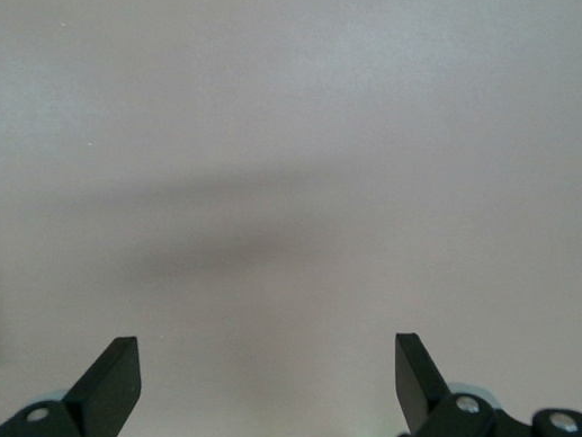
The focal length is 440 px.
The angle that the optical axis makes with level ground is 74 degrees.
